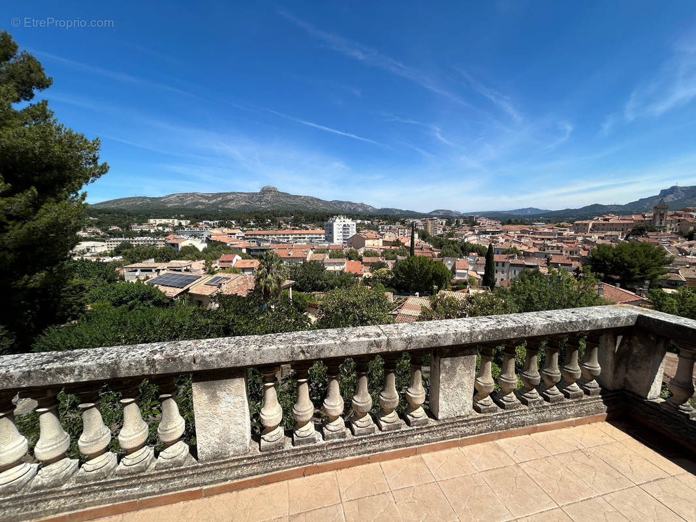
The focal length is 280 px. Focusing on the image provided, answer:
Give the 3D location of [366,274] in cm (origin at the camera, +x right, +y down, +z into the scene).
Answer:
(343, 247, 5181)

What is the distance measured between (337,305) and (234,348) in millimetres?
14808

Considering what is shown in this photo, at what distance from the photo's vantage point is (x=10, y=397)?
151 centimetres

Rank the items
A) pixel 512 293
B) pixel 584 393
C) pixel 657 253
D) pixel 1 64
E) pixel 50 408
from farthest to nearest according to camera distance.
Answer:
pixel 657 253, pixel 512 293, pixel 1 64, pixel 584 393, pixel 50 408

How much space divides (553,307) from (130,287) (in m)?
25.0

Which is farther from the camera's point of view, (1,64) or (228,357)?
(1,64)

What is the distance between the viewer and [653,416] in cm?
236

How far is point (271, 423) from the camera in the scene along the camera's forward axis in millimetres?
1912

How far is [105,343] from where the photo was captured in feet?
28.6

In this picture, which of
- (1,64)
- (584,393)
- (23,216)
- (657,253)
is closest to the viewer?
(584,393)

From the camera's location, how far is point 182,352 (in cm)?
168

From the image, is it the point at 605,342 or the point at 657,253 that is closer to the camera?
the point at 605,342

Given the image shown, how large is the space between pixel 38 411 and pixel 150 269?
51.3m

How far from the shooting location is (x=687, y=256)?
49.5m

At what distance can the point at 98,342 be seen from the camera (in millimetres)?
8625

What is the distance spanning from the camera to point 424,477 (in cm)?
195

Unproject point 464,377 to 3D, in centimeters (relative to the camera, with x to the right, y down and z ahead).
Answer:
(91, 91, 220)

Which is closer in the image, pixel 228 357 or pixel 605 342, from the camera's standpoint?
pixel 228 357

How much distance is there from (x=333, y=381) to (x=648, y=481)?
2276 millimetres

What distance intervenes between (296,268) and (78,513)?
40167mm

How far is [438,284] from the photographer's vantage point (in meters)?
38.6

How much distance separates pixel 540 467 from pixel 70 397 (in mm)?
7405

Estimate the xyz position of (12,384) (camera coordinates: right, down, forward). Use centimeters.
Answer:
(-176, 65, 148)
